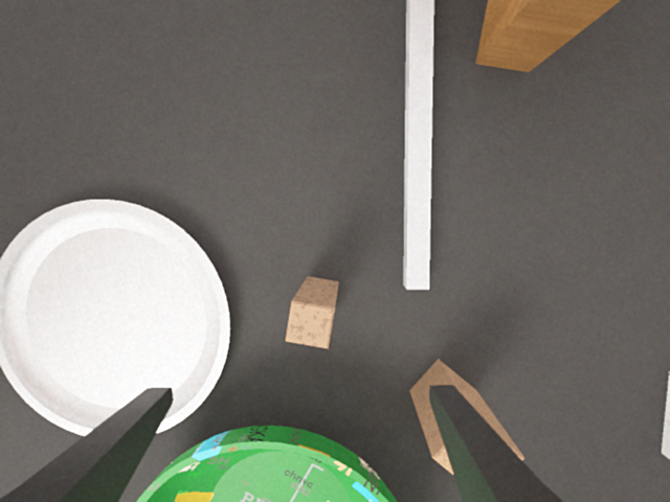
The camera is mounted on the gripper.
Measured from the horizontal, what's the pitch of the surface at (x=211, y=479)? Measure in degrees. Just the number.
31
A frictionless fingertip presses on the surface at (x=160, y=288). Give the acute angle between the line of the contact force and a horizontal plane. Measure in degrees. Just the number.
90
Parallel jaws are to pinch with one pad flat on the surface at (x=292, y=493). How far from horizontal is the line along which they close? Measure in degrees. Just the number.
90
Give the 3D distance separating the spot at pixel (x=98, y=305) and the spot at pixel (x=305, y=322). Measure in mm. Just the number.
135
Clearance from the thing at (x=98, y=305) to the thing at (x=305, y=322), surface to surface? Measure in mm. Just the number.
39
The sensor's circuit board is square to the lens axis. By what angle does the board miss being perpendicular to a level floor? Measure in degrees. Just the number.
84
